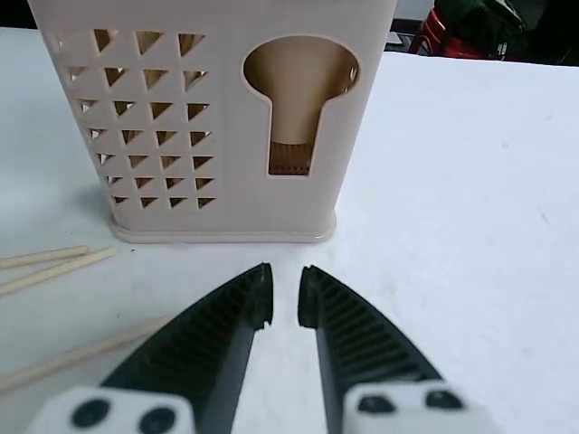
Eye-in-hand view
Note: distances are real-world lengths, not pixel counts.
I'm wondering how far the spot at (411, 252) is from the spot at (259, 219). Tell me briefly.
Answer: 10.1 cm or so.
I need the actual distance from the spot at (109, 408) to the spot at (517, 141), not the on-screen one. Tell me briefly.
Answer: About 37.3 cm.
What's the camera depth reading for the spot at (363, 202)? Tell me briefly.
Answer: Close to 28.8 cm.
